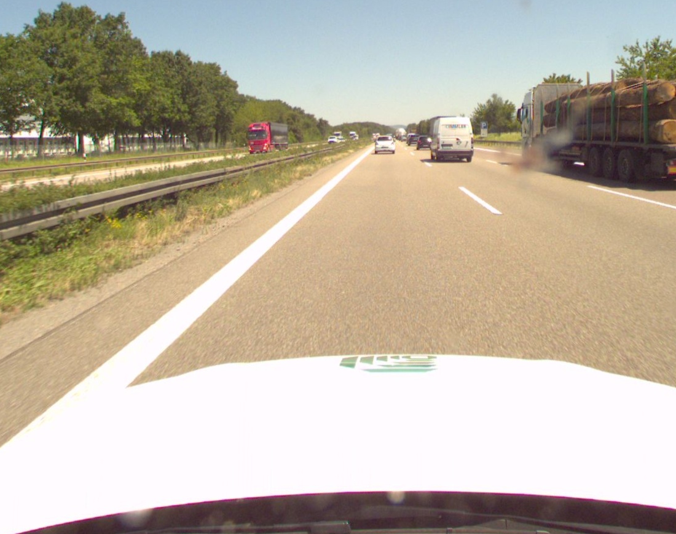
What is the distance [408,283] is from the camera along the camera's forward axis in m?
6.18

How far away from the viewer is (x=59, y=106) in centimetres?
6818

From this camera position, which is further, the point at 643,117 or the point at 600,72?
the point at 600,72

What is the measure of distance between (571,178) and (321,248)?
14362 mm

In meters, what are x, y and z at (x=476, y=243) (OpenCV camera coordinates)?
(1.92, -0.32, 8.21)

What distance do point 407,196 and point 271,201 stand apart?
11.1ft

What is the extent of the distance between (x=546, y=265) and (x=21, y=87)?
63.6 m

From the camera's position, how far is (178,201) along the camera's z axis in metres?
12.5

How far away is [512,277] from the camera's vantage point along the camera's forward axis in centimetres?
639

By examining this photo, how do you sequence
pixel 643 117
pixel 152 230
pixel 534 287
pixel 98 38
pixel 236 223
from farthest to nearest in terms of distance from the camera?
pixel 98 38
pixel 643 117
pixel 236 223
pixel 152 230
pixel 534 287

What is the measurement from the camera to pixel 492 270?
22.2 feet

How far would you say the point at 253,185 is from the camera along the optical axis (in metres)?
16.4

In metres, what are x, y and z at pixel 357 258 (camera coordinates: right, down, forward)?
(0.26, -0.12, 7.63)

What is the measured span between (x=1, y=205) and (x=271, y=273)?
305 cm

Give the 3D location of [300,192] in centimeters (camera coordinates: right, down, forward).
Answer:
(-100, -208, 1667)

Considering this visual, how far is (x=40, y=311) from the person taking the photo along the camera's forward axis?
5.99 m

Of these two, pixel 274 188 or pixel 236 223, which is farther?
pixel 274 188

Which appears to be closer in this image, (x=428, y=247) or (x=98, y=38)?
(x=428, y=247)

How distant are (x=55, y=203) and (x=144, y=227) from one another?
2003 millimetres

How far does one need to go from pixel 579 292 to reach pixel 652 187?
40.8ft

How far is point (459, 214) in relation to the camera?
11239mm

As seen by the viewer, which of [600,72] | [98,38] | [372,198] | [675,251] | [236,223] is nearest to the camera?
[675,251]

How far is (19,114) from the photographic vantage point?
66.9 meters
